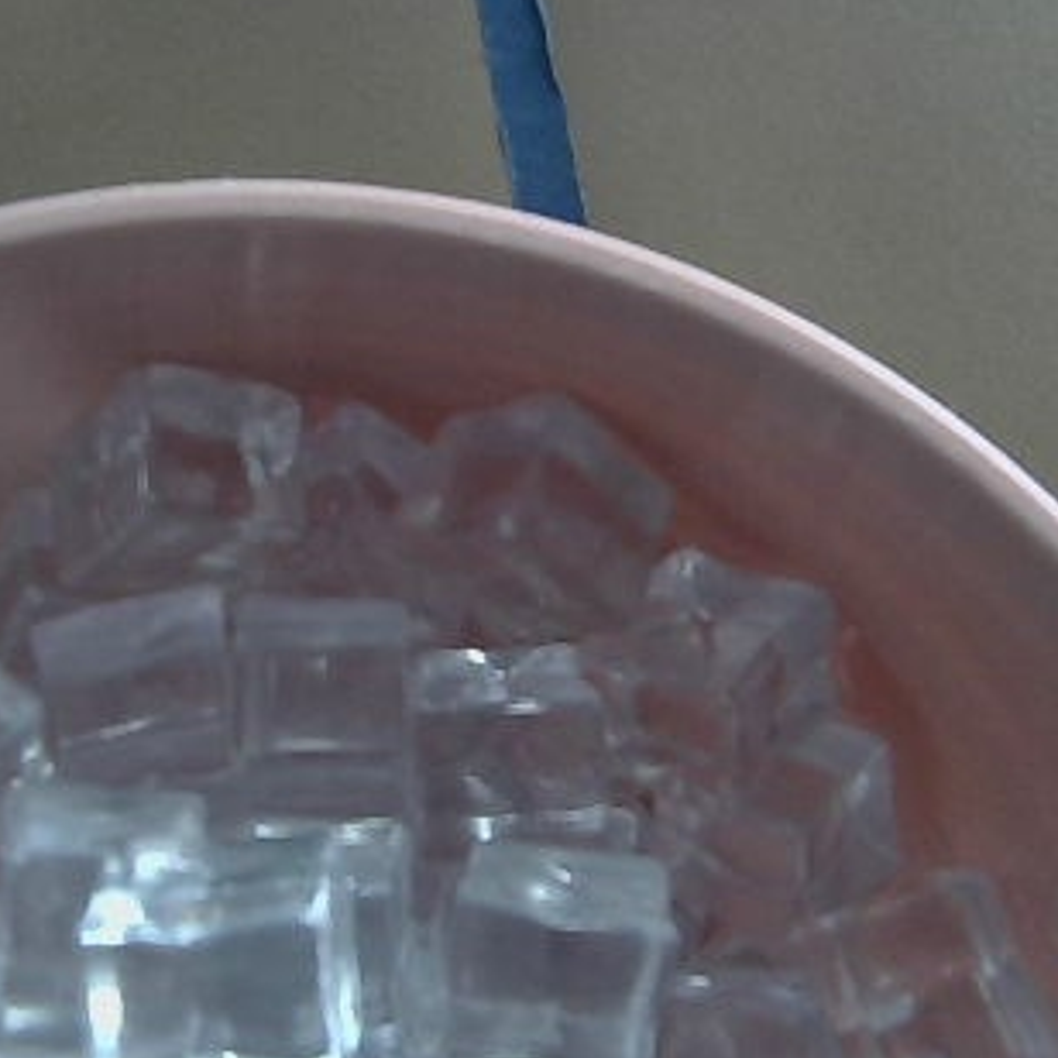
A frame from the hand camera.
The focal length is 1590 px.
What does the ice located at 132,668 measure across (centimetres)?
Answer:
2.1 centimetres
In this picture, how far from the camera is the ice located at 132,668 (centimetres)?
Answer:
18.7 centimetres
